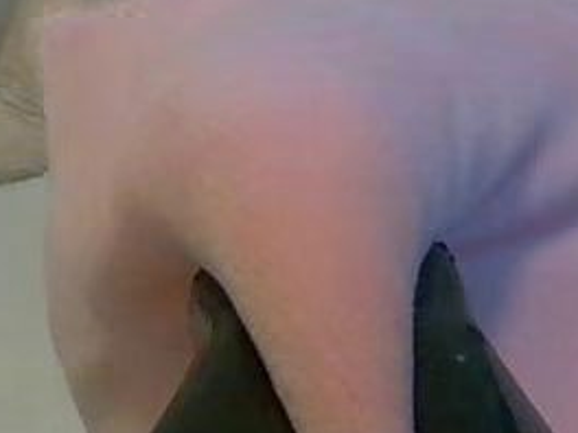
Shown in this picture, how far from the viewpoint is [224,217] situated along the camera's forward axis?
0.247ft

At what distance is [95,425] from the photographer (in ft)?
0.427

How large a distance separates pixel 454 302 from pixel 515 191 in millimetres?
43

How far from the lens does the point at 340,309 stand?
0.066 metres

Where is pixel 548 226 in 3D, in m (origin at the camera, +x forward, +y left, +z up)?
(0.113, -0.032, -0.001)

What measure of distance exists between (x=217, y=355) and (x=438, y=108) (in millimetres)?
43

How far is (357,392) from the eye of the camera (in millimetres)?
63

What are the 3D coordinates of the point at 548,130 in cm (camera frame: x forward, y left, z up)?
(11.7, -3.4, 1.1)

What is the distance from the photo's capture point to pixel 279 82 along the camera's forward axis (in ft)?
0.280

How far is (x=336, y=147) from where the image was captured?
0.076 m

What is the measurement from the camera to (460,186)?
0.318ft

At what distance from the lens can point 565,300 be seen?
0.111 m

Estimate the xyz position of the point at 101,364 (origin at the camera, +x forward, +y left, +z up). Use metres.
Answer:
(0.121, 0.025, -0.020)

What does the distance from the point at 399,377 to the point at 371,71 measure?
1.57 inches

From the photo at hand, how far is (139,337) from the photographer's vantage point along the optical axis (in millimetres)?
110

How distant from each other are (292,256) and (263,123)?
15 mm
